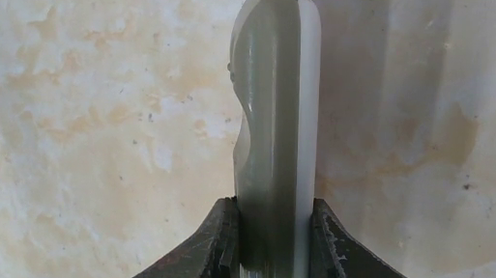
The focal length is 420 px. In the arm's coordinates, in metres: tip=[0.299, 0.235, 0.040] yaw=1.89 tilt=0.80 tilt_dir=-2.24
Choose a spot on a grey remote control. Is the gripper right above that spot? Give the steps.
Grey remote control: pixel (275, 109)
Going straight down, the gripper lands at: (308, 188)
Offset right in the picture ≈ 0.013 m, after correcting for the viewing angle (in raw pixels, the point is left of the landing spot)
Offset up in the picture ≈ 0.038 m
Picture right, in the arm's axes = (cos(yaw), sin(yaw)) = (cos(1.89), sin(1.89)) = (-0.314, 0.949)
Picture up, in the arm's axes = (-sin(yaw), cos(yaw)) = (-0.949, -0.314)
Move = offset right * picture right + offset up * picture up = 0.013 * (-0.314, 0.949) + 0.038 * (-0.949, -0.314) = (-0.040, 0.000) m
Goal = tip + move = (0.299, 0.235) + (-0.040, 0.000) = (0.259, 0.235) m
Distance to move = sqrt((-0.040)^2 + 0.000^2) = 0.040 m
Lined up (within 0.02 m)? 0.040 >= 0.02, so no
